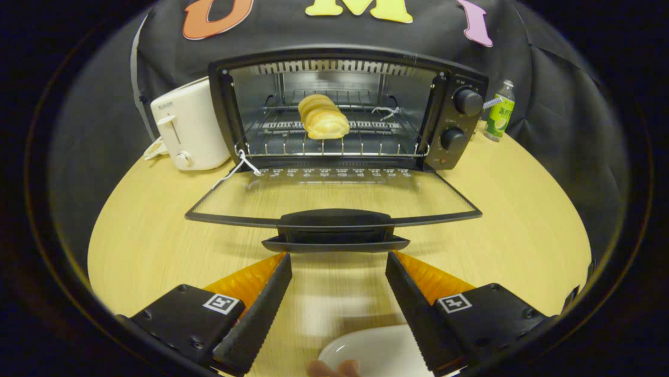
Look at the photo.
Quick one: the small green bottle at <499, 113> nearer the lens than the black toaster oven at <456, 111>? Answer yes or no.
no

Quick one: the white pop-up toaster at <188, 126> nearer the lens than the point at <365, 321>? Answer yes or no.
no

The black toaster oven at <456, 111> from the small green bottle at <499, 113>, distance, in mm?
316 millimeters

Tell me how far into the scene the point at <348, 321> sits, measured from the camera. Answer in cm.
12.7 centimeters

